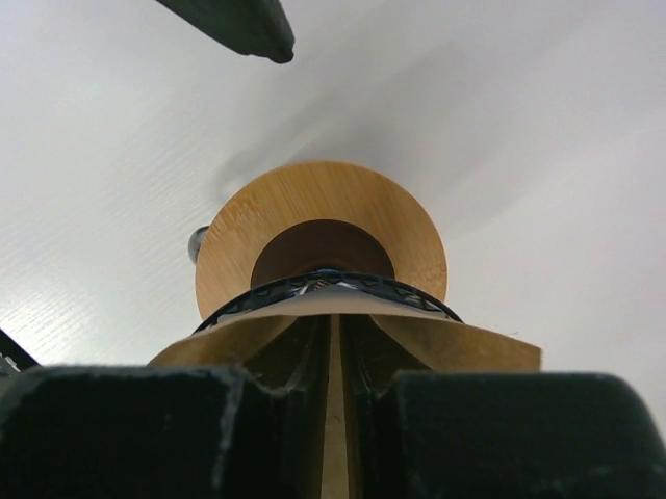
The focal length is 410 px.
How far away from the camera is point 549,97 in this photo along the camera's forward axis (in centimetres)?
27.5

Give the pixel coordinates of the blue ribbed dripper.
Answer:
(421,299)

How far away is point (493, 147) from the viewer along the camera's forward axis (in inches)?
11.09

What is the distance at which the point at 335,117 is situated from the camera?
27.1cm

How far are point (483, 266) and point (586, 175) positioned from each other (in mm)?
98

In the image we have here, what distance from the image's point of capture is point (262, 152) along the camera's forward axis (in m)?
0.274

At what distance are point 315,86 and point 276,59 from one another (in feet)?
0.631

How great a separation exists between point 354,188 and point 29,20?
247mm

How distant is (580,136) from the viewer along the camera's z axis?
0.283 metres

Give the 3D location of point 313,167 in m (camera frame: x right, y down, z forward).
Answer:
(-0.009, -0.030, 0.144)

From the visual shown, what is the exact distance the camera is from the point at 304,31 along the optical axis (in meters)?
0.255

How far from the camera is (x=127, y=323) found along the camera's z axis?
0.304m

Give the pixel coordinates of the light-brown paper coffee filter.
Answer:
[468,350]

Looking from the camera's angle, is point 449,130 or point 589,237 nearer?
point 449,130

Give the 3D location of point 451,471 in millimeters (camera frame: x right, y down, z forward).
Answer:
(8, 15, 28)

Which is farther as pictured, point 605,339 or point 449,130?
point 605,339

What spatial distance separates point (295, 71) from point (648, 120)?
249 mm

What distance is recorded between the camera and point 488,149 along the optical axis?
0.282 m

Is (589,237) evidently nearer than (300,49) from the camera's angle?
No
